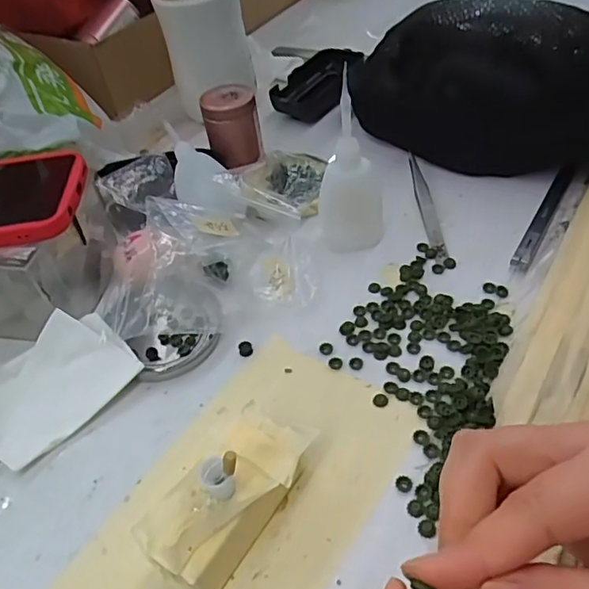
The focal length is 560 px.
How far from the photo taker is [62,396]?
1.082 ft

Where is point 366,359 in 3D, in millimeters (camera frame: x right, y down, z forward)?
(43, 39, 333)

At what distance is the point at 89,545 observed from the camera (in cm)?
27.4

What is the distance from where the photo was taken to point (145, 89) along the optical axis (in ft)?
1.886

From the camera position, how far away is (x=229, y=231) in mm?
393

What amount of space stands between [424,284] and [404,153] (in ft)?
0.525

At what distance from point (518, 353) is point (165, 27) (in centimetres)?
40.0

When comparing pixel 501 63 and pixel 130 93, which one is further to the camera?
pixel 130 93

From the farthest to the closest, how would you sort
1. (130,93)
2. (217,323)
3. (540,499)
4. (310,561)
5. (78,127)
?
(130,93), (78,127), (217,323), (310,561), (540,499)

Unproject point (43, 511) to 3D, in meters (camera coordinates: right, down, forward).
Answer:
(-0.130, 0.113, 0.290)

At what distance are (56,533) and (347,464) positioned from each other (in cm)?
15.1

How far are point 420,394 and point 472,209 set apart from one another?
0.173 metres

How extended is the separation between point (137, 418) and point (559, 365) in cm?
24.0

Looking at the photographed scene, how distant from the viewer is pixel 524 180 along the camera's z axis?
434 millimetres

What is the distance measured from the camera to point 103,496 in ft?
0.955

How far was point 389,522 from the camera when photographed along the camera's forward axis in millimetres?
267

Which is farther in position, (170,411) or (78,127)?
(78,127)

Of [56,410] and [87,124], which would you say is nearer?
[56,410]

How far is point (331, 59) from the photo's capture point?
0.578 meters

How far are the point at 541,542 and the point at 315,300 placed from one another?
0.707 feet

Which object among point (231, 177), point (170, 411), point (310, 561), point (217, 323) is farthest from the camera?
point (231, 177)

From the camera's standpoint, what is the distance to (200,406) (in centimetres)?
32.5

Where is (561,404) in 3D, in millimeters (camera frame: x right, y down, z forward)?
(143, 59, 298)
